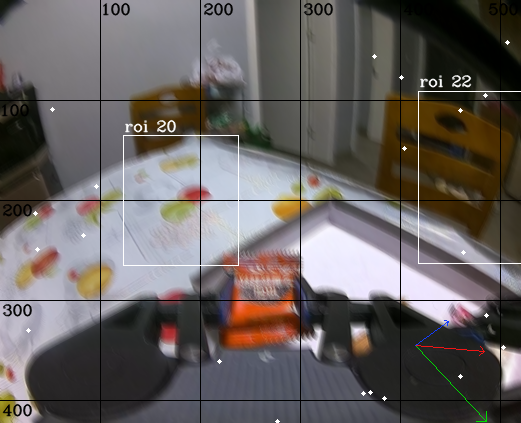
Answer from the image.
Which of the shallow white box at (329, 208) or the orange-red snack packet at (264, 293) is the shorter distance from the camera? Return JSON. {"result": "orange-red snack packet"}
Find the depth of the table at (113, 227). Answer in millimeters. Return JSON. {"result_mm": 322}
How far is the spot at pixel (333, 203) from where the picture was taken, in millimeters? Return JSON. {"result_mm": 290}
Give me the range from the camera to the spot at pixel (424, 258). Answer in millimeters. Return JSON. {"result_mm": 219}
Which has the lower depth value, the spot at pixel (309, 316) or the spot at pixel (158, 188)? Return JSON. {"result": "spot at pixel (309, 316)"}
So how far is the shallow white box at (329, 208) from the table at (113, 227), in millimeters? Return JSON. {"result_mm": 315}
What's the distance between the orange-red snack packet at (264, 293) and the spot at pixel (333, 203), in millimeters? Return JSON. {"result_mm": 184}
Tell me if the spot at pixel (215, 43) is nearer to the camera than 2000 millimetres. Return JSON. {"result": true}
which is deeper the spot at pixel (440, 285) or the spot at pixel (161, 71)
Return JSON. {"result": "spot at pixel (161, 71)"}
